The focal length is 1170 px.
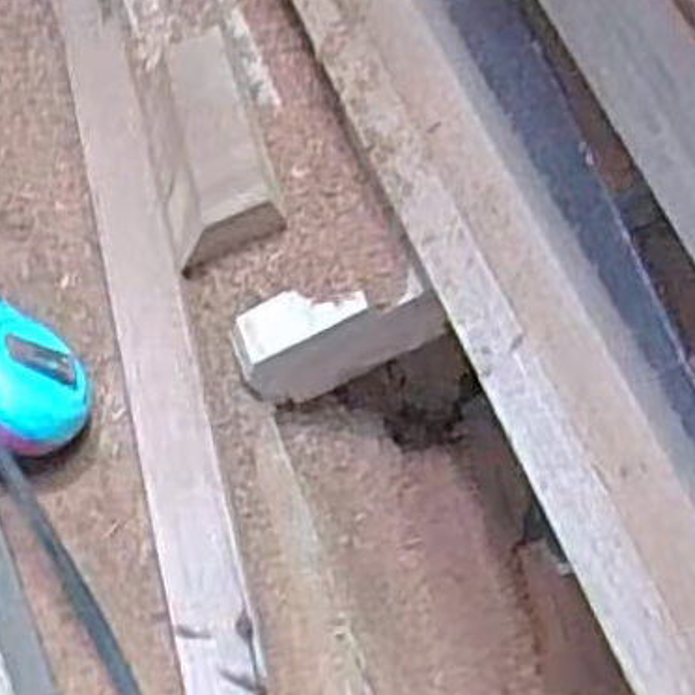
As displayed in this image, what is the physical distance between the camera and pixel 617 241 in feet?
1.95

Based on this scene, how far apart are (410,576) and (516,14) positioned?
0.31 metres

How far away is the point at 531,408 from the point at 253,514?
0.434 ft

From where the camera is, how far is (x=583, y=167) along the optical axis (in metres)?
0.61

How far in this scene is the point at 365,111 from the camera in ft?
1.77

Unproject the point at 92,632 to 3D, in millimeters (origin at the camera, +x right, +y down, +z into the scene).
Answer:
(-105, 117, 487)

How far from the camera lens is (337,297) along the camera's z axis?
0.54 meters

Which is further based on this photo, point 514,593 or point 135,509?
point 514,593

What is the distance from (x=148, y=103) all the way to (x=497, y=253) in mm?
218

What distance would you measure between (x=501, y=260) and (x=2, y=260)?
0.25 metres

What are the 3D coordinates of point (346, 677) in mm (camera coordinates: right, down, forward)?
(-1, 138, 501)

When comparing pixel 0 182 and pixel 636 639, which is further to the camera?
pixel 0 182

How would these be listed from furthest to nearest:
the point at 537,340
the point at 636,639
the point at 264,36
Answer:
1. the point at 264,36
2. the point at 537,340
3. the point at 636,639

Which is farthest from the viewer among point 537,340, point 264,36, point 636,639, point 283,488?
point 264,36

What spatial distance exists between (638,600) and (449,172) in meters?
0.20

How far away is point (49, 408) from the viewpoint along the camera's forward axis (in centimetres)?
49.1

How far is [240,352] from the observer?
540mm

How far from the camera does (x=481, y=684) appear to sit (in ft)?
1.97

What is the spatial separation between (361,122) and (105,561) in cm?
22.7

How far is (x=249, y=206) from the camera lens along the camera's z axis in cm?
54.0

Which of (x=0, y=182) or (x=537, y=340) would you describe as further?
(x=0, y=182)

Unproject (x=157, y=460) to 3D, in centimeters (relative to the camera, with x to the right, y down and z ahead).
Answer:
(-8.4, 5.0, 51.9)

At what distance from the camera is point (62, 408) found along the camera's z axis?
49.5 centimetres
